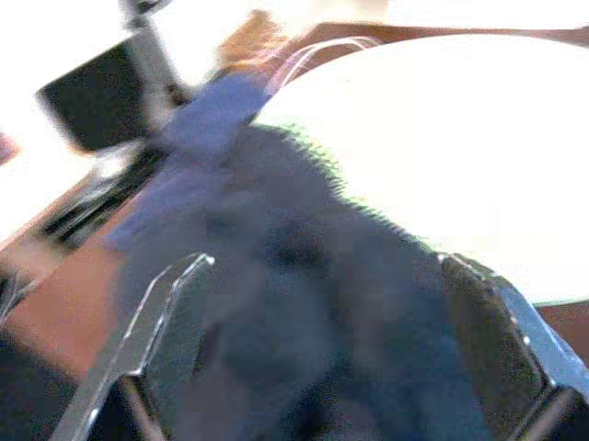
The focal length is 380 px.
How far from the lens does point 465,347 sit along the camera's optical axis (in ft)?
0.303

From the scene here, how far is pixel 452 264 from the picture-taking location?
98 mm

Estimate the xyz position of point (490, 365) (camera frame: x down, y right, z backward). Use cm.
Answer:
(3.2, 4.3, -8.2)

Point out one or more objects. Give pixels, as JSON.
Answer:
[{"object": "dark navy garment", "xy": [304, 303]}]

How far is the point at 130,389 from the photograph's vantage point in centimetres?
6.5

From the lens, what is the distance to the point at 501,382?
7.7 cm

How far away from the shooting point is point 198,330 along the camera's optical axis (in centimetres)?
9.3

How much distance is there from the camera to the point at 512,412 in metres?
0.072

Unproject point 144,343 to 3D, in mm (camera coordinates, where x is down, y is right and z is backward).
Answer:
(23, -28, -69)

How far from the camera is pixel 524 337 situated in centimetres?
7.0

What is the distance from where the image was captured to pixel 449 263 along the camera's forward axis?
10.0 cm

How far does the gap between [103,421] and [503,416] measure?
74 mm
